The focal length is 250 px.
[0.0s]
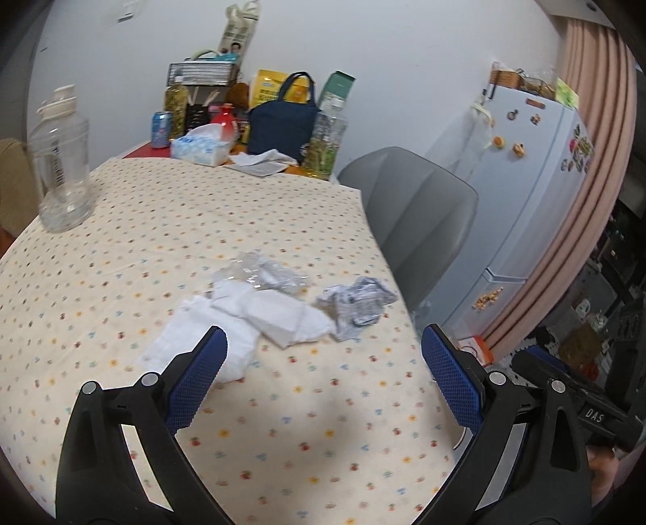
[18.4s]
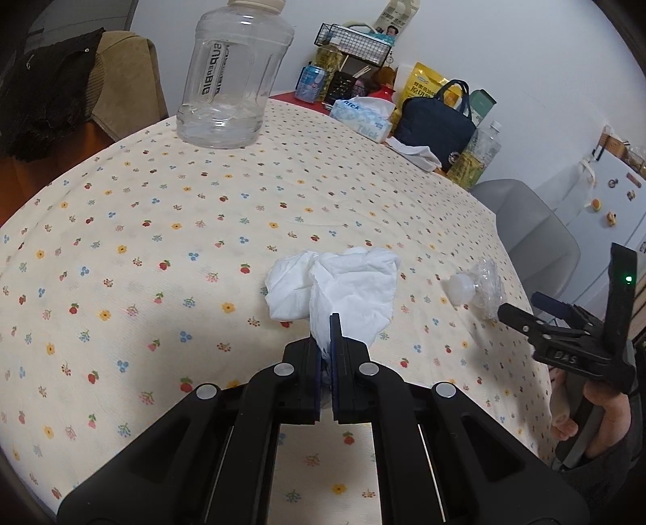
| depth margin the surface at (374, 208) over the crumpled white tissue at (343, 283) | 15.5 centimetres |
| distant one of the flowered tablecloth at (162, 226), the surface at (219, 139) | the surface at (219, 139) |
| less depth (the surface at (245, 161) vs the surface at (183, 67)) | the surface at (245, 161) |
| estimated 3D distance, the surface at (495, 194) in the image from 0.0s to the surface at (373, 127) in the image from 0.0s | 63.3 centimetres |
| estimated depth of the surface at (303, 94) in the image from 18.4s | 57.9 centimetres |
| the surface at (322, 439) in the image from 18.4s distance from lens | 10.7 centimetres |
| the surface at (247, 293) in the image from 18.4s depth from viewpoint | 15.3 centimetres |
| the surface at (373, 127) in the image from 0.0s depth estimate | 98.9 centimetres |
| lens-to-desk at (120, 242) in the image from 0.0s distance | 26.3 centimetres |
